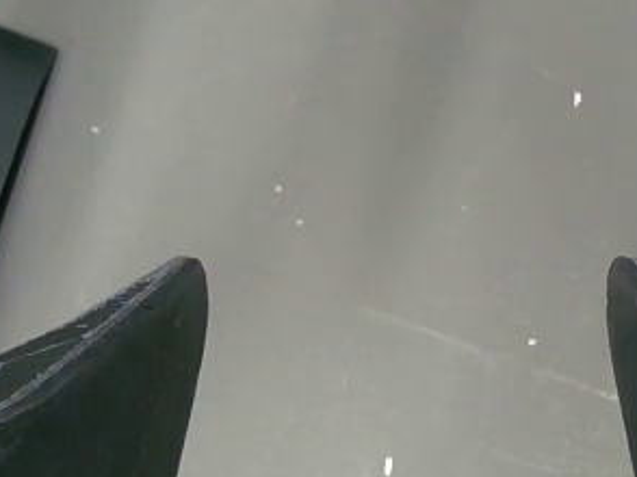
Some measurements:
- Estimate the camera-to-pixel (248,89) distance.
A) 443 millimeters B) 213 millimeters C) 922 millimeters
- A
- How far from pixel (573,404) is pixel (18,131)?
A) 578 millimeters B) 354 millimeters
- B
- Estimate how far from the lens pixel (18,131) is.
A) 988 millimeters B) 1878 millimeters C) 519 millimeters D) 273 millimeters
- C
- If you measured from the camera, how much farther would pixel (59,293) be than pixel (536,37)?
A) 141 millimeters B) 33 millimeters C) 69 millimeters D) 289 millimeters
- A
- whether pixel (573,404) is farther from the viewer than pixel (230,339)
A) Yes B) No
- B
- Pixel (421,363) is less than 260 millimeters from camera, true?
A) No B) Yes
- A
